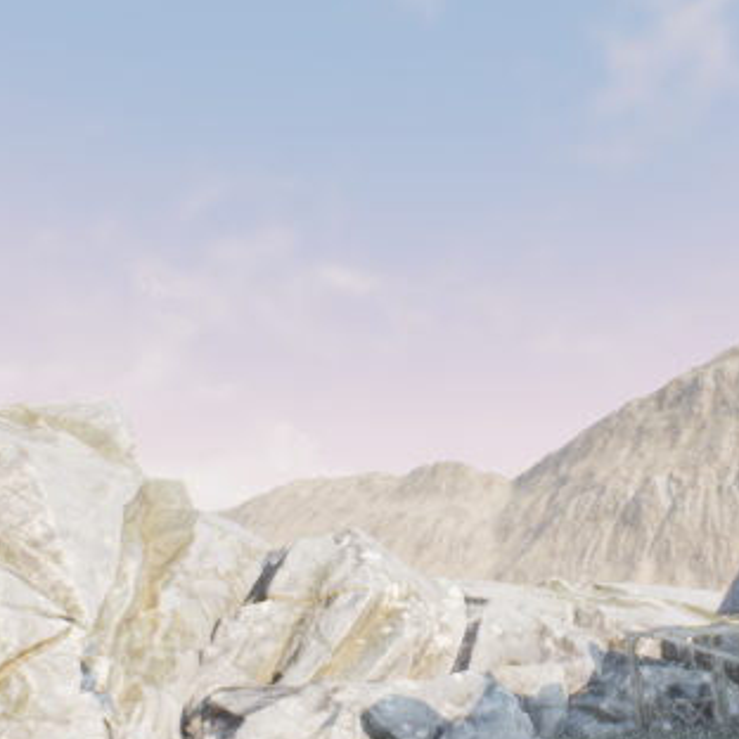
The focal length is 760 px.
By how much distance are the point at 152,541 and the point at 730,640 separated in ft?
67.8

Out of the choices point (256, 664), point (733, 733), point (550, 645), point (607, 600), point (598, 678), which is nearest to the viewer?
point (733, 733)

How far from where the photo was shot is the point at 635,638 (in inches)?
835

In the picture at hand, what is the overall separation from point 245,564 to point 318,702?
8632mm

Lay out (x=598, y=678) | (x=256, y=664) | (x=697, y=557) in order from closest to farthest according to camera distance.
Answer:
(x=256, y=664) → (x=598, y=678) → (x=697, y=557)

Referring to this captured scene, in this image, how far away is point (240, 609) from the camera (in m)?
25.0

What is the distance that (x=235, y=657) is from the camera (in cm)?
2333

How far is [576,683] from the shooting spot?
24790 millimetres

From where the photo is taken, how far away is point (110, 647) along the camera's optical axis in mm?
21831

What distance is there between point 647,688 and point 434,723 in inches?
325

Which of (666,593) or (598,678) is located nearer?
(598,678)

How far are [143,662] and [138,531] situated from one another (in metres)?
5.33

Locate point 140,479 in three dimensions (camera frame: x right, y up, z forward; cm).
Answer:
(-748, -397, 2795)

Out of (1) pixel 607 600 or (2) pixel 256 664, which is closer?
(2) pixel 256 664

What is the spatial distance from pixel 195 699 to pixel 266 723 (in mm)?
2675

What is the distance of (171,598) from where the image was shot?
24708 millimetres

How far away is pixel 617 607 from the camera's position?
3731 cm

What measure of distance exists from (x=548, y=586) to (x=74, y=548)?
84.3 ft

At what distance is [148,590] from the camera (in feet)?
81.6

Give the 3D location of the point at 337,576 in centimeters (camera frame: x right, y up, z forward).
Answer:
(-88, -714, 2598)

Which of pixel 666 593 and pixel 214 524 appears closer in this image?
pixel 214 524

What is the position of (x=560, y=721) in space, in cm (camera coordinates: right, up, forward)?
(602, -1117, 2253)

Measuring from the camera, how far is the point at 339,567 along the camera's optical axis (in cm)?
2651
